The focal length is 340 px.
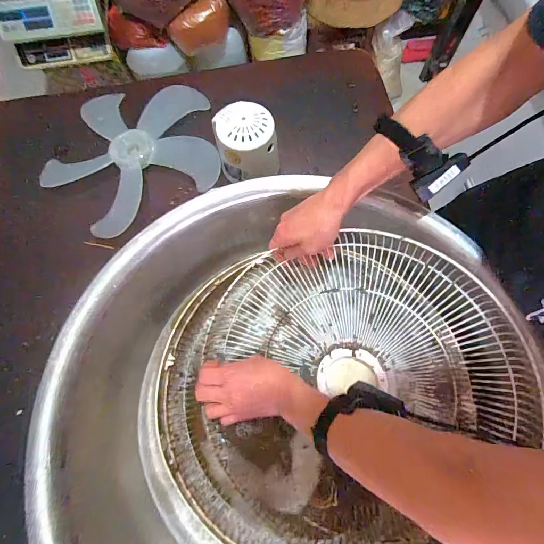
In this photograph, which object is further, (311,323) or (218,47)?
(218,47)

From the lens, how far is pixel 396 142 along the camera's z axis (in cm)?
37.5

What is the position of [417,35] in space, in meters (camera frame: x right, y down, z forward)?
(0.666, -1.083, 1.471)

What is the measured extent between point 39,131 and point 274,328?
63.2 centimetres

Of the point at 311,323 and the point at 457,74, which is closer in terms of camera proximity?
the point at 457,74

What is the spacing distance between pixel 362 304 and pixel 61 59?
1.317 m

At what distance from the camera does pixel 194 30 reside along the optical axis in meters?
1.134

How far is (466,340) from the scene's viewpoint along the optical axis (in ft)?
1.480

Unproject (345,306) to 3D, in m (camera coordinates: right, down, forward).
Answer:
(0.112, 0.050, 0.522)

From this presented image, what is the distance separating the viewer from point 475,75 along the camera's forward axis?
1.062 ft

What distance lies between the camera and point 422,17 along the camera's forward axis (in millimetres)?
1407

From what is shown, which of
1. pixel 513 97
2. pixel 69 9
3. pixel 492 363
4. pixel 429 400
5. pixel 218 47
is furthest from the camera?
pixel 218 47

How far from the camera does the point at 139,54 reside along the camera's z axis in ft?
3.876

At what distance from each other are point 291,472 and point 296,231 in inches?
14.18

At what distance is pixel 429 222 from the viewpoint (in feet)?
1.536

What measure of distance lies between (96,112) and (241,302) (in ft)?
1.737

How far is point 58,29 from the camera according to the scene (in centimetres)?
105.3

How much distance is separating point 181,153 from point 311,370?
1.549ft

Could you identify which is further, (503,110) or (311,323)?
(311,323)

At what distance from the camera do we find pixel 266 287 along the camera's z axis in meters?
0.549

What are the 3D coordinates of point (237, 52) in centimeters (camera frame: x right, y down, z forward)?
(-13.2, -83.6, 124.6)

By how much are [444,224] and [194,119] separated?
0.537 metres

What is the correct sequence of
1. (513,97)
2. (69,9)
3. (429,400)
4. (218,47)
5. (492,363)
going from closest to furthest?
(513,97) → (492,363) → (429,400) → (69,9) → (218,47)
